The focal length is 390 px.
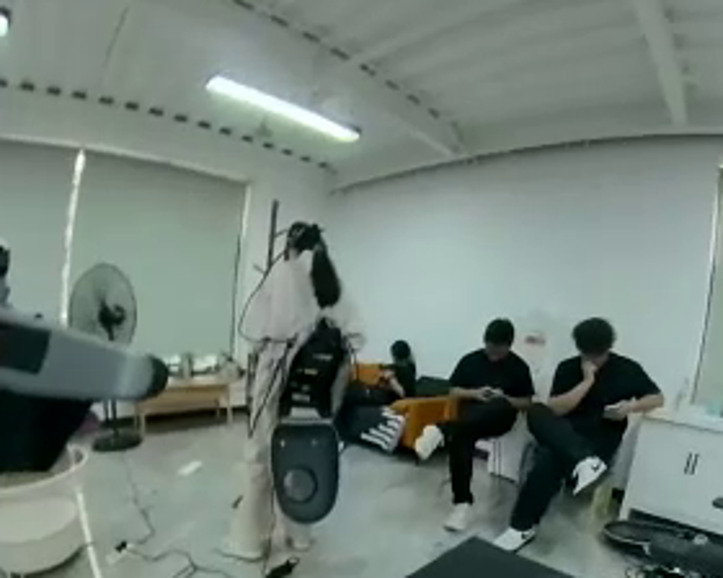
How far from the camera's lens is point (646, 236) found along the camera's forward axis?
236.0cm

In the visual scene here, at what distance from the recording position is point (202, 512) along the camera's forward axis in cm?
193.5

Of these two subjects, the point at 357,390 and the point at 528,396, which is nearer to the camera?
the point at 528,396

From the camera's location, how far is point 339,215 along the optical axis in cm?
487.8

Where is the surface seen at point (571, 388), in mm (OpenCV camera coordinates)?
(1156, 508, 1915)

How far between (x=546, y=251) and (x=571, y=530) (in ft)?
6.856

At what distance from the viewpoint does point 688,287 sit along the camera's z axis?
209.1 centimetres

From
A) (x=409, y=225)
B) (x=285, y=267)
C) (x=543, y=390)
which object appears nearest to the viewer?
(x=285, y=267)

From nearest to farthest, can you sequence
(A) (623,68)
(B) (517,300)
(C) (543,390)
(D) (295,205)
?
(A) (623,68) → (C) (543,390) → (B) (517,300) → (D) (295,205)

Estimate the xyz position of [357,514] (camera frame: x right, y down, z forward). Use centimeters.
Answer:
(-7.3, 121.8, 194.1)

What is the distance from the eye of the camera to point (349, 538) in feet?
5.519

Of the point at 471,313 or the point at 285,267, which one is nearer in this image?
the point at 285,267

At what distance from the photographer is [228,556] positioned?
1511 millimetres

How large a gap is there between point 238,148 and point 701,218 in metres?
4.209

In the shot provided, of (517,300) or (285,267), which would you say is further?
(517,300)

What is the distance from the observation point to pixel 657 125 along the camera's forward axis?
222.9 cm

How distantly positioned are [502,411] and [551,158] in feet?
7.012

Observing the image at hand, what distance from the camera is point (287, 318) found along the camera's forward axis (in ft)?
5.077

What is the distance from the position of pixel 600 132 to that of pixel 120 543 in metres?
3.802

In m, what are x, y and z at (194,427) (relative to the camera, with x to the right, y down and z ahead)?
(-1.644, 1.221, 3.635)

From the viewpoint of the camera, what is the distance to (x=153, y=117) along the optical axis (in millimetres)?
3751

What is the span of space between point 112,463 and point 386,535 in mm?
2193

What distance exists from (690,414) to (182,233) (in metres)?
4.653
